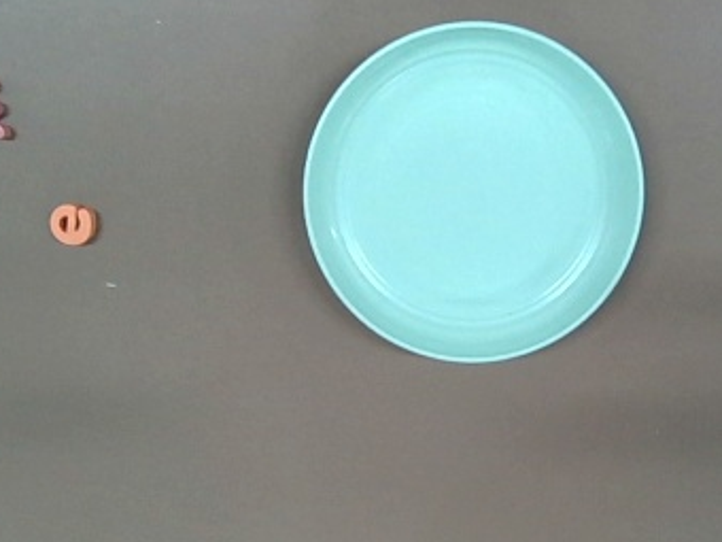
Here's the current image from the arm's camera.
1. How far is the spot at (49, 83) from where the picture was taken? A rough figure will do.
516 mm
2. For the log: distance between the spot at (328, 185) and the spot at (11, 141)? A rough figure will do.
196 mm
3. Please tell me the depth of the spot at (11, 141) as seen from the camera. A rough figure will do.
526 mm
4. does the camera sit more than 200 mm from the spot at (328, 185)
Yep
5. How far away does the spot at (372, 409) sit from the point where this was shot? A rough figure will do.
538 mm
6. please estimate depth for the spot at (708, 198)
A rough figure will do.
485 mm
